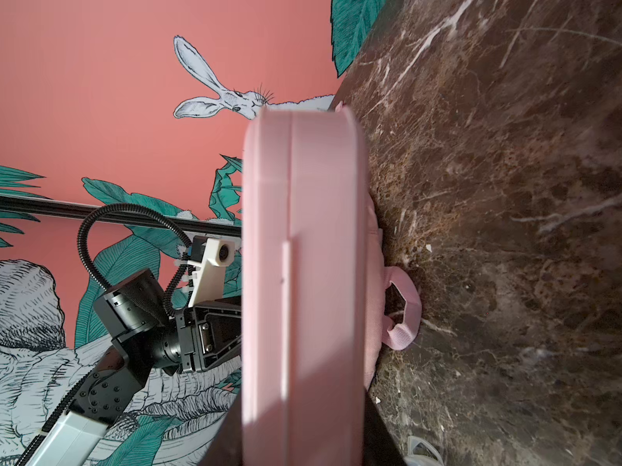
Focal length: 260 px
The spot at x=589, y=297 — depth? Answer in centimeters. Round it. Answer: 14 centimeters
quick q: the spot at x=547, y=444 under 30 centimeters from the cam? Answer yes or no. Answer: yes
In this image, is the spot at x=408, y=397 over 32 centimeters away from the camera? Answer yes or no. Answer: no
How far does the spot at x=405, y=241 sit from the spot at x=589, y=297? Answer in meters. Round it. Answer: 0.14 meters
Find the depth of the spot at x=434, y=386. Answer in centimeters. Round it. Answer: 22 centimeters
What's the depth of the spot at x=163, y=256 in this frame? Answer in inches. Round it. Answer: 35 inches
